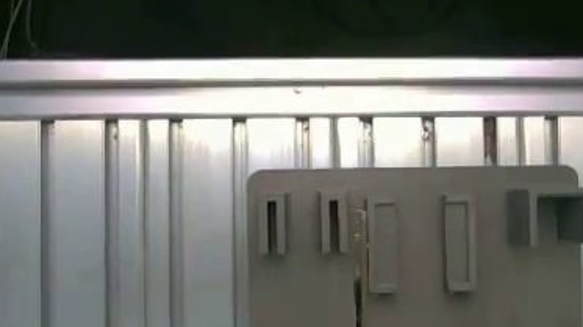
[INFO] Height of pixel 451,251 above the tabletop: 16 millimetres.
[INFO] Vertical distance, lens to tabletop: 390 millimetres.
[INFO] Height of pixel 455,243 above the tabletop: 16 millimetres.
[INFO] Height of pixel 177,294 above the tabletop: 0 millimetres.
